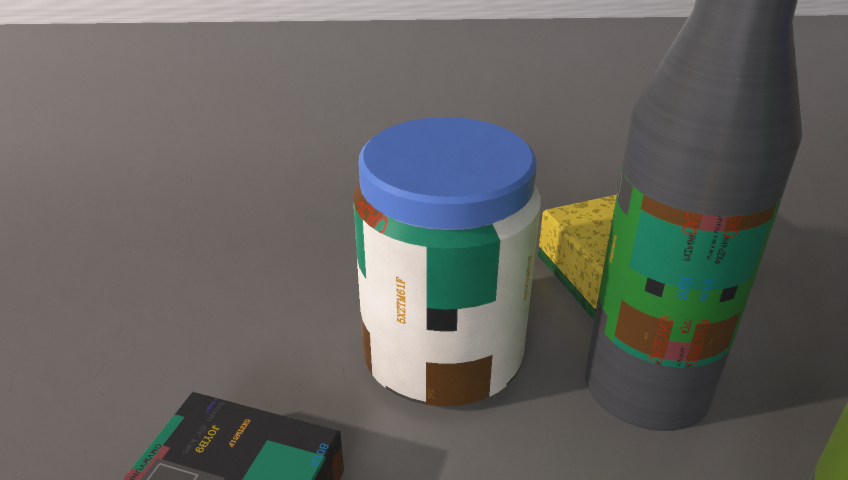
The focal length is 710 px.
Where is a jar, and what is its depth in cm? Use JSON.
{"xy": [445, 257], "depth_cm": 27.4}
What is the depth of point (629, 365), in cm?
30.4
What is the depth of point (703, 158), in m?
0.24
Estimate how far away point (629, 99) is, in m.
0.62
